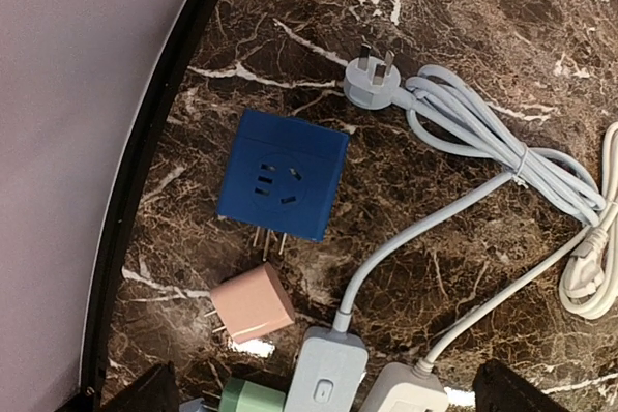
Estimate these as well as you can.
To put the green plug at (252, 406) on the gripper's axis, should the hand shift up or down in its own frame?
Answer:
down
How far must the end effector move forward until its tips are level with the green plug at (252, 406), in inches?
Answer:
about 3.0 in
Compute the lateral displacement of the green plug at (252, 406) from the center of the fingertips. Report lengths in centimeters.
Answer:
left 5.2 cm
